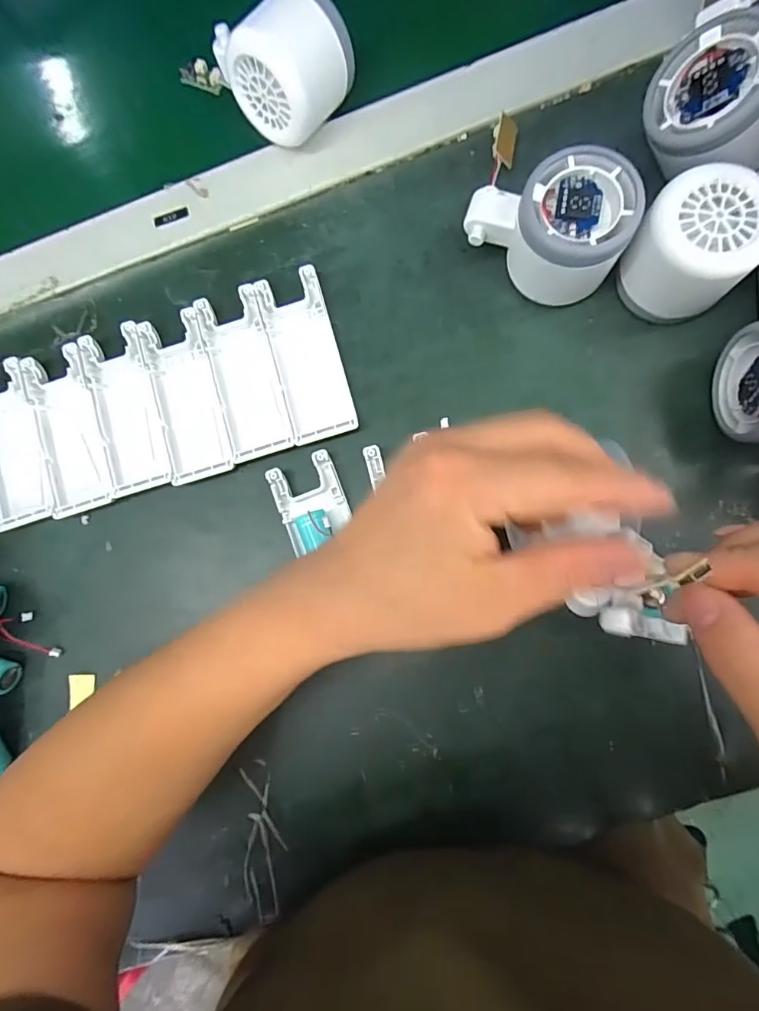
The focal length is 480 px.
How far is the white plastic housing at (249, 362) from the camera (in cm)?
28.8
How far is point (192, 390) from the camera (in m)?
0.287
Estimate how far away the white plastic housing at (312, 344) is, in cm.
28.6
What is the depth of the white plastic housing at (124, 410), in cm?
29.4
